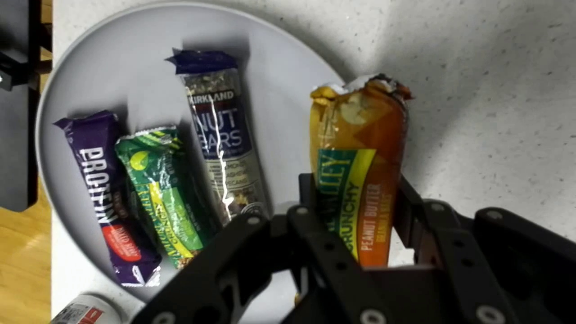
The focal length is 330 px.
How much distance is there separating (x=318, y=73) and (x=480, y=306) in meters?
0.157

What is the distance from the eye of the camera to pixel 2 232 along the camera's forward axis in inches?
61.13

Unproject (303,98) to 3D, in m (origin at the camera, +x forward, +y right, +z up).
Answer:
(0.217, 0.008, 0.040)

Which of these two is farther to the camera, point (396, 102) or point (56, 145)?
point (56, 145)

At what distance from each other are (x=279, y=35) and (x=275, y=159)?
0.086 metres

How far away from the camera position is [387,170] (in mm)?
141

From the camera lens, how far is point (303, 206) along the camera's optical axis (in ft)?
0.428

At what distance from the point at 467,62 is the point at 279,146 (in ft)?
0.428

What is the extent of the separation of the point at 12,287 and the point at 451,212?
2256mm

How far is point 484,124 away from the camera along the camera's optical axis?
211mm

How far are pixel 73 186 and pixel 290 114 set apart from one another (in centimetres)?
19.0

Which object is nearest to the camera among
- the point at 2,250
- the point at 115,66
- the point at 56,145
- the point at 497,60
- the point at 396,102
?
the point at 396,102

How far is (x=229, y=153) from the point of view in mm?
222

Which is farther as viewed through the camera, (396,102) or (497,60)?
(497,60)

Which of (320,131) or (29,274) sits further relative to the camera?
(29,274)

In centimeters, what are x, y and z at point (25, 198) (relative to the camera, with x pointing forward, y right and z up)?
(40.2, -32.4, -4.9)

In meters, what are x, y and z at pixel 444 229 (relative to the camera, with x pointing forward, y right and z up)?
(0.103, 0.048, -0.022)

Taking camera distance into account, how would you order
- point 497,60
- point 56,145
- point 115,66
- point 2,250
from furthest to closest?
point 2,250 > point 56,145 > point 115,66 > point 497,60

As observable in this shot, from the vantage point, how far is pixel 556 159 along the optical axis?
21.2cm

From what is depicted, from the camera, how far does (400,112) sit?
13.5cm

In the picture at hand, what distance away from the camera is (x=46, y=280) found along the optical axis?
163.1 cm

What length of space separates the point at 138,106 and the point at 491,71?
0.237 meters

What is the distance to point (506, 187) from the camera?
0.224m
